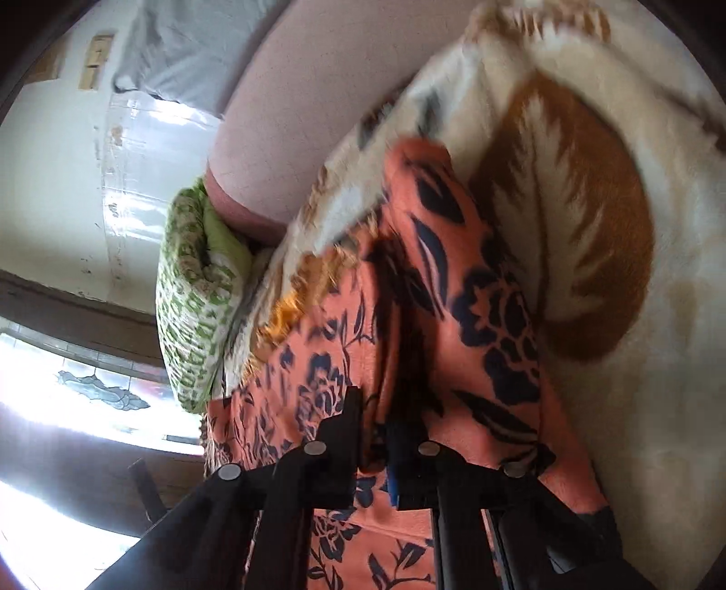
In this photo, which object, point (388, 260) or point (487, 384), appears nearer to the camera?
point (487, 384)

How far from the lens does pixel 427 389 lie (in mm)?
105

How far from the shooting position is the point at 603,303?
0.074 meters

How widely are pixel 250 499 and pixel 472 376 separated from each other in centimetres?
7.9

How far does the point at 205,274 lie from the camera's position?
42.2 centimetres

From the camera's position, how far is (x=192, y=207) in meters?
0.505

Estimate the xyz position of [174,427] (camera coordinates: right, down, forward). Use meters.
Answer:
(-0.815, 0.452, 0.903)

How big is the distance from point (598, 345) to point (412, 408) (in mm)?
75

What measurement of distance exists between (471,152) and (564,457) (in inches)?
6.17

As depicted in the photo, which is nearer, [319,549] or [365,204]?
[319,549]

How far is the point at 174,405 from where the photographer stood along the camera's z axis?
948 mm

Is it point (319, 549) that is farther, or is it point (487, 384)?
point (319, 549)

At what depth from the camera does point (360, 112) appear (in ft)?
0.919

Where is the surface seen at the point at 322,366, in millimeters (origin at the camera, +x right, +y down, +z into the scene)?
(-30, 31, 179)

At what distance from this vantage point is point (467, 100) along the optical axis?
5.36 inches

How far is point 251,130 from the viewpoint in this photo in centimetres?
31.6

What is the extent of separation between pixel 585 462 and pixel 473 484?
0.138 feet

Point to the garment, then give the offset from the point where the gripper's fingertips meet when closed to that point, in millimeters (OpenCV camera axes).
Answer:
[431, 291], offset (22, -47, -28)
